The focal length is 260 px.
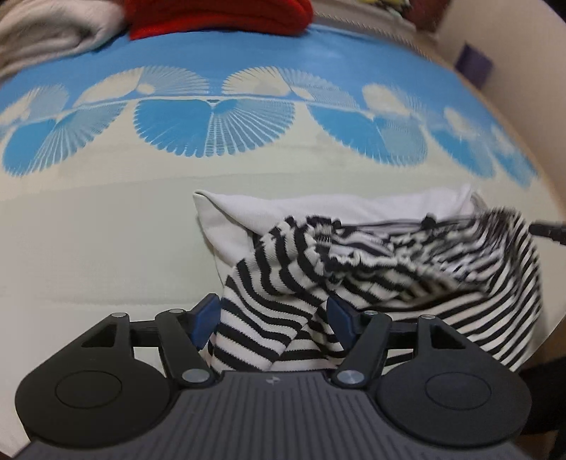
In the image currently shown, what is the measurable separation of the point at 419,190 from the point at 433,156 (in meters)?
0.14

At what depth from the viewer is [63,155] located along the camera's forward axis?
25.7cm

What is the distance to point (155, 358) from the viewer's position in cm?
16.9

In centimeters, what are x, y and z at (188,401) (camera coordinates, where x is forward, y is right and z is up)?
(4.9, -2.0, -3.8)

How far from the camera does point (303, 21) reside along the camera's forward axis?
22.93 inches

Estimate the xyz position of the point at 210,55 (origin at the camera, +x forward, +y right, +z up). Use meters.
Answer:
(0.456, -0.142, 0.392)

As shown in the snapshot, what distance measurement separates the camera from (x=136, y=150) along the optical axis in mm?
282

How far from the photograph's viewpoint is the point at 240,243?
23.1 cm

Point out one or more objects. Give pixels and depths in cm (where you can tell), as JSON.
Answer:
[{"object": "black-and-white striped garment", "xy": [371, 268]}, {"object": "bed", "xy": [105, 247], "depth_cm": 21.7}]

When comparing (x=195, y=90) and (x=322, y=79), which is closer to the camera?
(x=195, y=90)

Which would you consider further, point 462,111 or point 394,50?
point 394,50

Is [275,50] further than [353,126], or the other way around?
[275,50]

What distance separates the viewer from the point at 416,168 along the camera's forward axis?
1.228ft

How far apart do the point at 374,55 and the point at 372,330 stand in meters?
0.92

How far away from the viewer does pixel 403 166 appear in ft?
1.21

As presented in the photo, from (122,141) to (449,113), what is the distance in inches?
31.06

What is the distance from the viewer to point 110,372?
0.173 ft

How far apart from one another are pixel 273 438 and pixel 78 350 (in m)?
0.06
